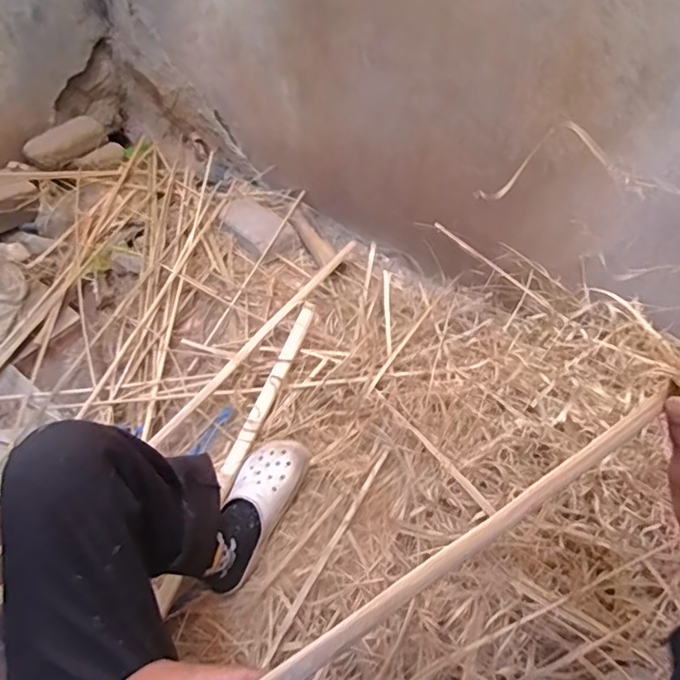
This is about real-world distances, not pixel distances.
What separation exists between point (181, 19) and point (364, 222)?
621 mm

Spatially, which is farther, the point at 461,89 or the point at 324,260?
the point at 324,260

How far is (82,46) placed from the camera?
139.0cm

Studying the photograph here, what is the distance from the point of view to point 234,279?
1.237 meters

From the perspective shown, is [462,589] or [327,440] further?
[327,440]

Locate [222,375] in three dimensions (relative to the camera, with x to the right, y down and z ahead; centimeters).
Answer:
(-22.6, 6.8, 100.7)

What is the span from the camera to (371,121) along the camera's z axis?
3.351 ft

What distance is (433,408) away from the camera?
929 mm

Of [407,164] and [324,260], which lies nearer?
[407,164]

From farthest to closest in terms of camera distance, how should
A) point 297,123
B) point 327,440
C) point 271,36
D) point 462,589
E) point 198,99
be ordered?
point 198,99 → point 297,123 → point 271,36 → point 327,440 → point 462,589

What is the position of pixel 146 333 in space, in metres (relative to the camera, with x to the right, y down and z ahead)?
(-0.411, -0.014, 1.111)

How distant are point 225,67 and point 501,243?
768 millimetres

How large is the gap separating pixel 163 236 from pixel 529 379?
3.057 feet

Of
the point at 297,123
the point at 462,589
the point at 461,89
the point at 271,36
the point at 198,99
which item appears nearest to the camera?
the point at 462,589

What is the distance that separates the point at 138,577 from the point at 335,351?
1.918 feet

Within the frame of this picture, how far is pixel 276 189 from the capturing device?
54.97 inches

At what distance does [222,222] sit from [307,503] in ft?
2.488

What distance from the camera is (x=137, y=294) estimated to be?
1.205m

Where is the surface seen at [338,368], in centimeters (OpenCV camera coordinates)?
(-0.2, 5.5, 99.4)

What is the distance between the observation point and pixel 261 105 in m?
1.227

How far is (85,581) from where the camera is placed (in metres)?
0.455

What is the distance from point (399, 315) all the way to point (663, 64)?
621mm

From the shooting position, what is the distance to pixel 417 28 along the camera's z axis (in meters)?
0.835
